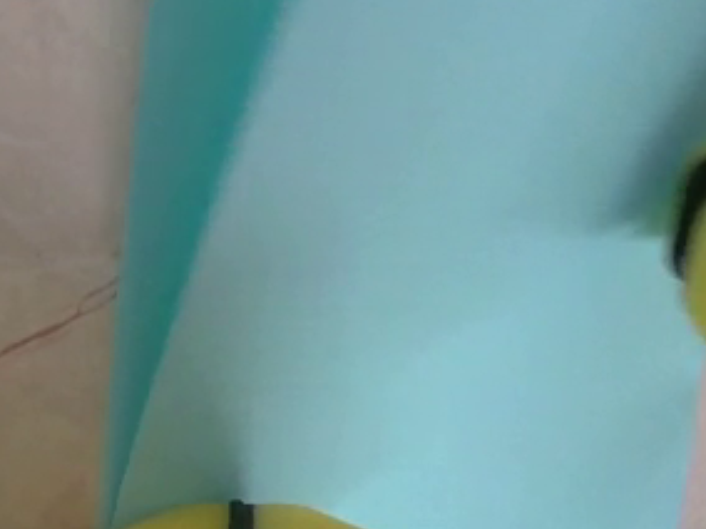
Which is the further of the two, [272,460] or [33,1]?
[272,460]

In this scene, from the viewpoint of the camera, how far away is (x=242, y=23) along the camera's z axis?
0.08 meters

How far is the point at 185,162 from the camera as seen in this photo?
3.10 inches

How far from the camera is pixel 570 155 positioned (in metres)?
0.11

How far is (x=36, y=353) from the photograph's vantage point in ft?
0.25

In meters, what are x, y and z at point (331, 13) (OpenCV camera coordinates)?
(-0.002, -0.022, 0.084)

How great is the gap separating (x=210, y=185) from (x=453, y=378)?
4.2cm

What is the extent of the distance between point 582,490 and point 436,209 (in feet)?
0.18

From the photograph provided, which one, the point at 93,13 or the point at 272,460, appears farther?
the point at 272,460

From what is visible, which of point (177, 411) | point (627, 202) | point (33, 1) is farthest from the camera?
point (627, 202)

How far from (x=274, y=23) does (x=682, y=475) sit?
4.13 inches

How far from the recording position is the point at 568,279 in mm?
119

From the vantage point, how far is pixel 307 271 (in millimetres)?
91

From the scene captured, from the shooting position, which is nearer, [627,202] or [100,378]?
[100,378]

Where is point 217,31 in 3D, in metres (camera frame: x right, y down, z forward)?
(-0.011, -0.019, 0.077)

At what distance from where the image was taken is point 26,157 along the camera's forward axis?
0.07 metres

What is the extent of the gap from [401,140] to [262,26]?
20 mm

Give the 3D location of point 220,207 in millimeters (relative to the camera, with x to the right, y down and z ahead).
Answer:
(-11, -5, 83)

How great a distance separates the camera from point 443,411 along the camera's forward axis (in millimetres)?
111

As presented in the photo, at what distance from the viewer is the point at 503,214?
0.11 metres

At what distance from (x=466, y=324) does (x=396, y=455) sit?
16 mm

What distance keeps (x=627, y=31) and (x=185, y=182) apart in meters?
0.06

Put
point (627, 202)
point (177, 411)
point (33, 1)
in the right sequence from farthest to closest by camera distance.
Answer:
point (627, 202)
point (177, 411)
point (33, 1)
